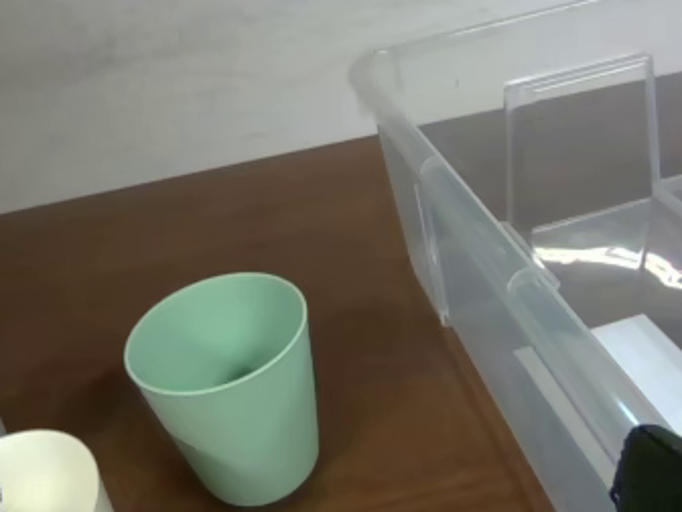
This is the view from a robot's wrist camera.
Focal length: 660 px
Q: Find the depth of the green cup located at <216, 354>. Use inches.
A: about 13 in
Q: Need to know: does aligning with the green cup located at <216, 354> require a leftward move of the jaws? Yes or no?
A: yes
